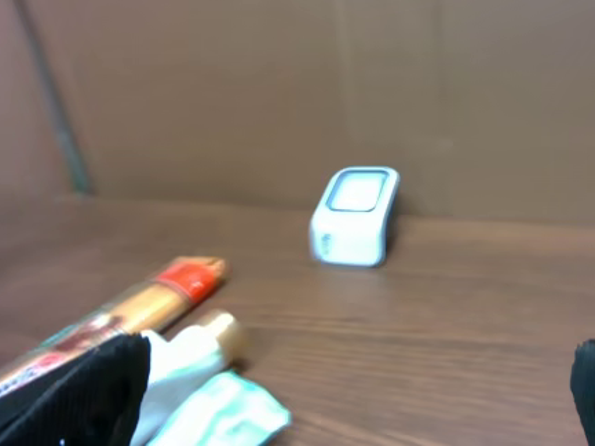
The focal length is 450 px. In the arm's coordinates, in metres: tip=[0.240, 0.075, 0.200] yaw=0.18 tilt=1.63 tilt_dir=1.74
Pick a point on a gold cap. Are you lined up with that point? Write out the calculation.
Gold cap: pixel (219, 322)
Where the gripper would land if it went straight down: below the image
Gap right in the image ≈ -0.142 m
Gap up in the image ≈ 0.248 m
Image right, in the arm's axes = (cos(yaw), sin(yaw)) = (cos(0.18), sin(0.18)) = (0.984, 0.179)
Image up, in the arm's axes = (-sin(yaw), cos(yaw)) = (-0.179, 0.984)
Move = gap right × image right + gap up × image up = -0.142 × (0.984, 0.179) + 0.248 × (-0.179, 0.984) = (-0.184, 0.219) m
Goal = tip + move = (0.240, 0.075) + (-0.184, 0.219) = (0.056, 0.294) m
Distance to move = √((-0.184)² + 0.219²) = 0.286 m
Lined up (within 0.02 m)? 0.286 ≥ 0.02, so no
